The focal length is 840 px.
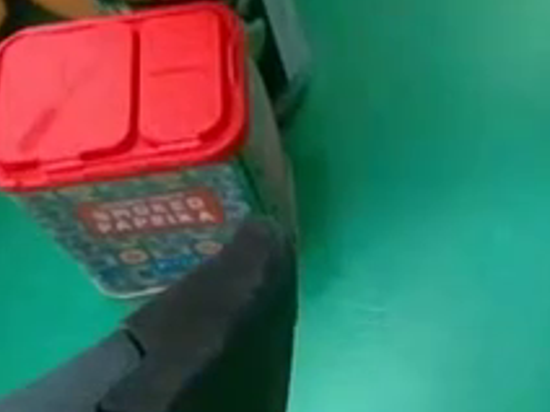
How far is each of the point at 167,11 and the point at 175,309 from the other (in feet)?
0.449

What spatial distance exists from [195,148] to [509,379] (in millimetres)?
107

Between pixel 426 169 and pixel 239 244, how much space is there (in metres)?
0.171

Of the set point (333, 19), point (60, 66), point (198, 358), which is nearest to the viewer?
point (198, 358)

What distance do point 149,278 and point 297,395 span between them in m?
0.054

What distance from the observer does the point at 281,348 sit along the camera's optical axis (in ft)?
0.309

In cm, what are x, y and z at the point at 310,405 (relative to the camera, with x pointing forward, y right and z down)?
(23.7, 1.0, 5.4)

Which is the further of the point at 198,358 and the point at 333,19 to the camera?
the point at 333,19

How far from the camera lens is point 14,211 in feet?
0.926

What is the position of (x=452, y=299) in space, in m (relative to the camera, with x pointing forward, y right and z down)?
(0.241, 0.051, 0.027)

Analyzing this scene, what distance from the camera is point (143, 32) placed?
20.4 centimetres

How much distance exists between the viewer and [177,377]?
6.8 cm

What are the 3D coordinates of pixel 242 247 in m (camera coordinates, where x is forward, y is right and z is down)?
(0.097, -0.003, 0.004)

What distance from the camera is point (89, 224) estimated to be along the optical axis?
0.219 m

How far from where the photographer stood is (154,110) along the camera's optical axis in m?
0.195

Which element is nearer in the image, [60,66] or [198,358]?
[198,358]

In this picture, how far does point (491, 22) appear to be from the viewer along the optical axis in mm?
281

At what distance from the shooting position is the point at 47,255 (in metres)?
0.273

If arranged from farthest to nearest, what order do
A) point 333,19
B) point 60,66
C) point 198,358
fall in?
1. point 333,19
2. point 60,66
3. point 198,358

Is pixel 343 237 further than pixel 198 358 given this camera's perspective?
Yes

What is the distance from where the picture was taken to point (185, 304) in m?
0.082

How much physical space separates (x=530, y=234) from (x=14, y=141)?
0.144 metres
